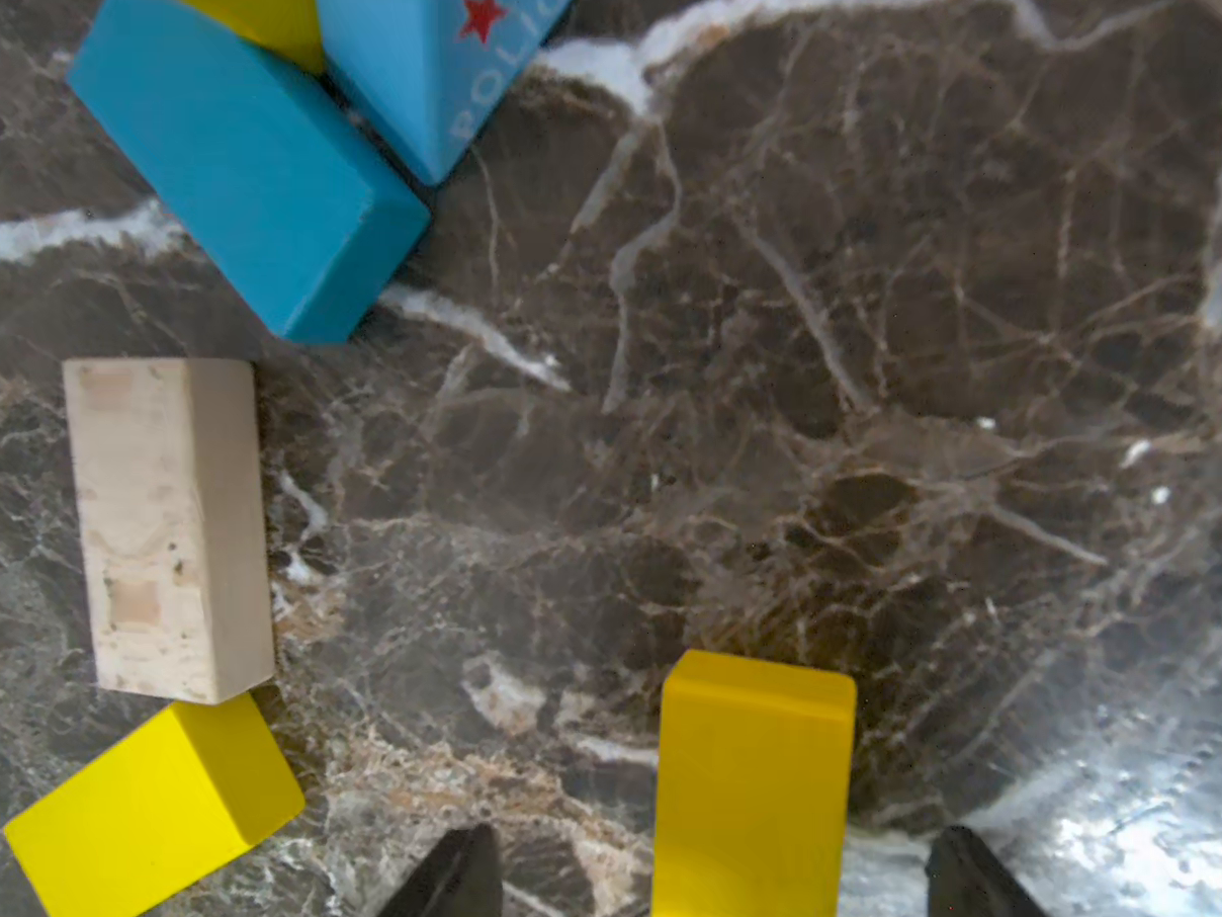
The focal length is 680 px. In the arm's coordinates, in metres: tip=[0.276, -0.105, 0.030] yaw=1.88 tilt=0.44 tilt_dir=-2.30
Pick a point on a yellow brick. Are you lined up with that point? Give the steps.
Yellow brick: at (745, 862)
Where the gripper would land: (705, 864)
Offset right in the image ≈ 0.006 m
Offset up in the image ≈ 0.001 m
Image right, in the arm's axes = (cos(yaw), sin(yaw)) = (cos(1.88), sin(1.88)) = (-0.304, 0.953)
Image up, in the arm's axes = (-sin(yaw), cos(yaw)) = (-0.953, -0.304)
Move = offset right × image right + offset up × image up = 0.006 × (-0.304, 0.953) + 0.001 × (-0.953, -0.304) = (-0.003, 0.005) m
Target = tip + move = (0.276, -0.105) + (-0.003, 0.005) = (0.273, -0.100) m
Distance to move = √((-0.003)² + 0.005²) = 0.006 m
Lined up (within 0.02 m)? 0.006 < 0.02, so yes
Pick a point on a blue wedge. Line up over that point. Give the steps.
Blue wedge: at (458, 9)
Where the gripper would land: (705, 864)
Offset right in the image ≈ -0.034 m
Offset up in the image ≈ 0.111 m
Image right, in the arm's axes = (cos(yaw), sin(yaw)) = (cos(1.88), sin(1.88)) = (-0.304, 0.953)
Image up, in the arm's axes = (-sin(yaw), cos(yaw)) = (-0.953, -0.304)
Move = offset right × image right + offset up × image up = -0.034 × (-0.304, 0.953) + 0.111 × (-0.953, -0.304) = (-0.095, -0.066) m
Target = tip + move = (0.276, -0.105) + (-0.095, -0.066) = (0.181, -0.171) m
Distance to move = √((-0.095)² + (-0.066)²) = 0.116 m
Lined up already (within 0.02 m)? 0.116 ≥ 0.02, so no
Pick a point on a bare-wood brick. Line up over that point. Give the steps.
Bare-wood brick: at (168, 530)
Where the gripper would land: (705, 864)
Offset right in the image ≈ -0.102 m
Offset up in the image ≈ 0.040 m
Image right, in the arm's axes = (cos(yaw), sin(yaw)) = (cos(1.88), sin(1.88)) = (-0.304, 0.953)
Image up, in the arm's axes = (-sin(yaw), cos(yaw)) = (-0.953, -0.304)
Move = offset right × image right + offset up × image up = -0.102 × (-0.304, 0.953) + 0.040 × (-0.953, -0.304) = (-0.007, -0.109) m
Target = tip + move = (0.276, -0.105) + (-0.007, -0.109) = (0.269, -0.214) m
Distance to move = √((-0.007)² + (-0.109)²) = 0.109 m
Lined up already (within 0.02 m)? 0.109 ≥ 0.02, so no
